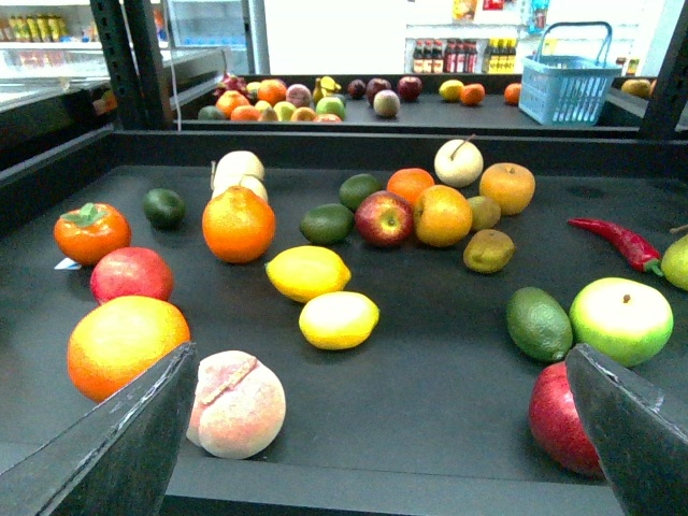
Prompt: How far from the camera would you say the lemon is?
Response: Around 43.7 cm.

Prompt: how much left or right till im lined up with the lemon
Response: Left 1.4 cm.

